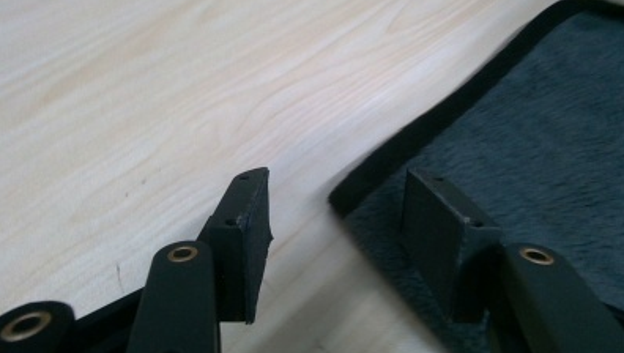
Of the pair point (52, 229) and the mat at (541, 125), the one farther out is the mat at (541, 125).
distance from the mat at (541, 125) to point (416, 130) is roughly 0.055m
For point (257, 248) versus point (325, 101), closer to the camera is point (257, 248).
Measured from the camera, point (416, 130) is 0.149m away.
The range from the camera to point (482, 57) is 0.173m.
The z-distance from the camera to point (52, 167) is 0.139m.
